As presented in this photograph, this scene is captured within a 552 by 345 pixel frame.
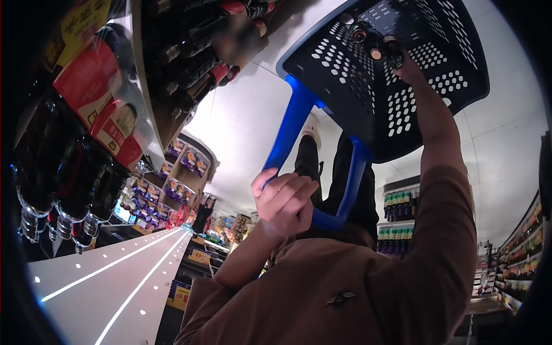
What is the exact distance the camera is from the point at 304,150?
103.0 cm

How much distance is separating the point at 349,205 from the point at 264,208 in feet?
0.691

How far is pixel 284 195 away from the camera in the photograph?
25.2 cm

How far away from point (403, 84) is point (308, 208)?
0.569m

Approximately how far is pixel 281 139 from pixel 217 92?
54.70 inches

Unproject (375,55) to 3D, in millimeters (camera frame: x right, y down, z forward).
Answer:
(297, -391, 409)

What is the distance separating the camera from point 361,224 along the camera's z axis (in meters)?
0.464

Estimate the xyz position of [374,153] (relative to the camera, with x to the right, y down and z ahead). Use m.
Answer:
(0.260, -0.067, 0.454)

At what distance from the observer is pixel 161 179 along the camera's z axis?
2.297 m

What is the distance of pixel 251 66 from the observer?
1.005 m

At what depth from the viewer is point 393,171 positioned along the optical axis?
4.908 ft

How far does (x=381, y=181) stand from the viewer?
1.821 metres

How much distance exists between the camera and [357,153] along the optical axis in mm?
404

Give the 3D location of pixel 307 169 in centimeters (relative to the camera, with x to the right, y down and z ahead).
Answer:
(11.5, -3.6, 84.5)

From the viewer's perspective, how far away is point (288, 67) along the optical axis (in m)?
0.302

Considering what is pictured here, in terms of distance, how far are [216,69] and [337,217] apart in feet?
1.736
